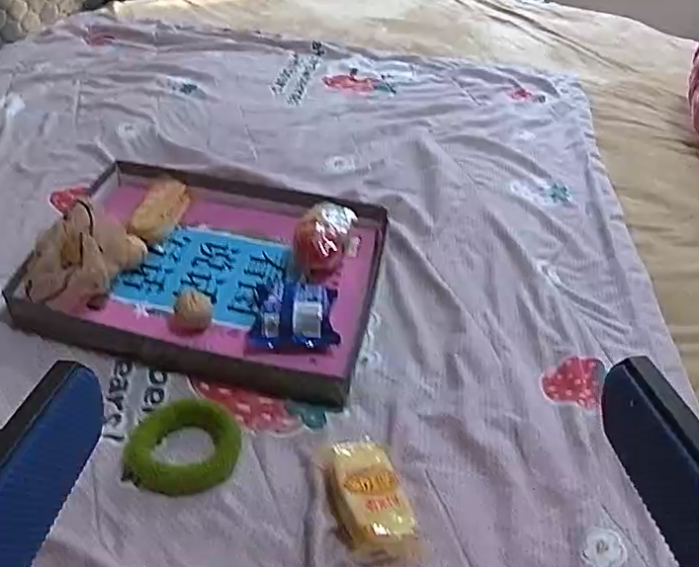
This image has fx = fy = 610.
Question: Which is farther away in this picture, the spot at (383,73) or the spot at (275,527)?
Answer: Farther: the spot at (383,73)

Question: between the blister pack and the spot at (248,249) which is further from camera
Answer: I can't find the blister pack in this picture.

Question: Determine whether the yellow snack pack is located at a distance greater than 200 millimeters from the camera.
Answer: yes

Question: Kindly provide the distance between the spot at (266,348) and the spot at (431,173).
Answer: They're about 317 millimeters apart.

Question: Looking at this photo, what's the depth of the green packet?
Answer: I can't see the green packet here.

